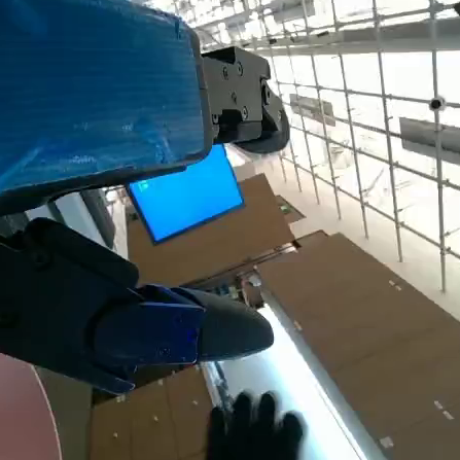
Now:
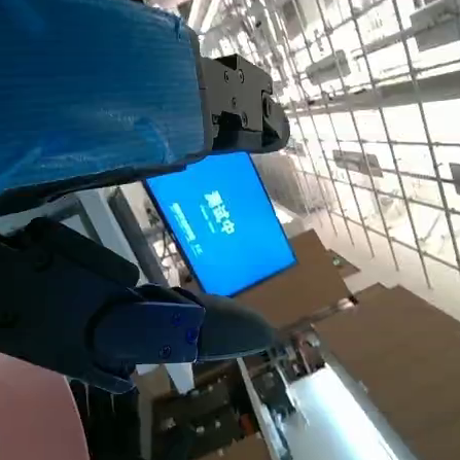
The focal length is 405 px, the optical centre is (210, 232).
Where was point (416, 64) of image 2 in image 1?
[380, 10]
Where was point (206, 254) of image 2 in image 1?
[154, 195]
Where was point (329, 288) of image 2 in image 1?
[275, 233]
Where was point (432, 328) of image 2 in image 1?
[365, 274]
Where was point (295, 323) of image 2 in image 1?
[239, 265]
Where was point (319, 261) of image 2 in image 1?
[267, 206]
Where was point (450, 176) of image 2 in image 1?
[398, 130]
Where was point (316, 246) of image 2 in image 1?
[265, 191]
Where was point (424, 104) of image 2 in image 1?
[383, 54]
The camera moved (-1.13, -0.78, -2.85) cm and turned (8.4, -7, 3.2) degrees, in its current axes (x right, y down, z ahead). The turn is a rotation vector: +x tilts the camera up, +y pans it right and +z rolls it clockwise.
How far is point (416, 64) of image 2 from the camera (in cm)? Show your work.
In image 1: (380, 10)
Lens distortion: small
Corrected for the turn = (380, 10) rotated by (-8.4, 7, -3.2) degrees = (416, 62)
Shift in y = 62 − 64 = -2 px, too small to triangulate
Depth ≈ 306.6 cm
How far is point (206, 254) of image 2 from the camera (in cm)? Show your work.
In image 1: (154, 195)
Lens distortion: small
Corrected for the turn = (154, 195) rotated by (-8.4, 7, -3.2) degrees = (204, 256)
Shift in x = 204 − 206 = -2 px, too small to triangulate
Depth ≈ 132.0 cm
